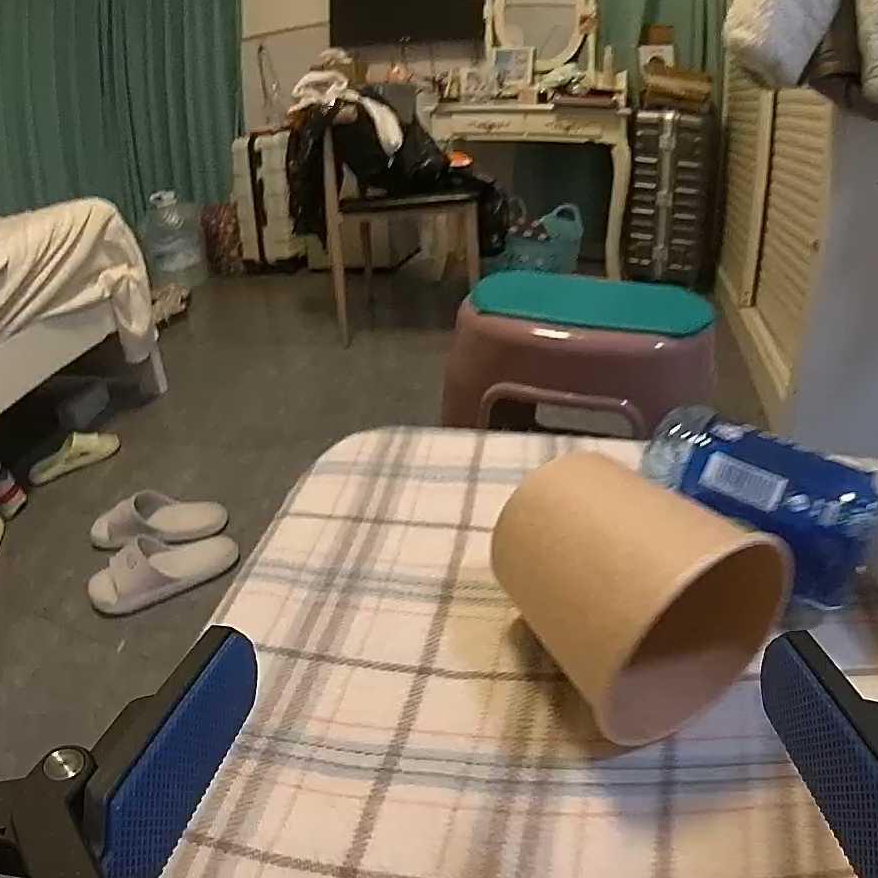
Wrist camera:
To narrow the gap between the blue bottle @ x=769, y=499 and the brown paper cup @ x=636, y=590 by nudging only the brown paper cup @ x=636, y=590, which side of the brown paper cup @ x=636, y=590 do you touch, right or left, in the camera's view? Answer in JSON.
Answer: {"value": "left"}
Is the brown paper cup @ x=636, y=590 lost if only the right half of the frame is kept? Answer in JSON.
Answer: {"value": "no"}
